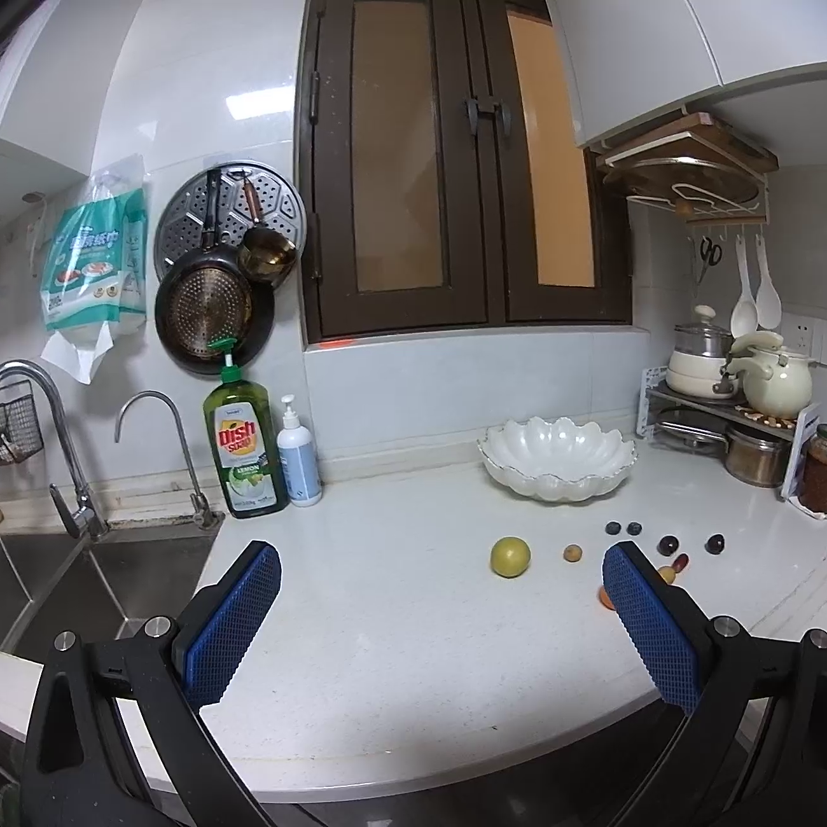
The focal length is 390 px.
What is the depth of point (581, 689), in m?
0.280
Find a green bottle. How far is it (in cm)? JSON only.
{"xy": [239, 420], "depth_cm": 54.7}
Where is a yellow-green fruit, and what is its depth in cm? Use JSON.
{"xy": [511, 555], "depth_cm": 43.6}
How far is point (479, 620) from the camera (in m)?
0.383
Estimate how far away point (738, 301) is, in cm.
60.3
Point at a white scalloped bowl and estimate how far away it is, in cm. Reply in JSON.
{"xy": [560, 460], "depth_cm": 73.8}
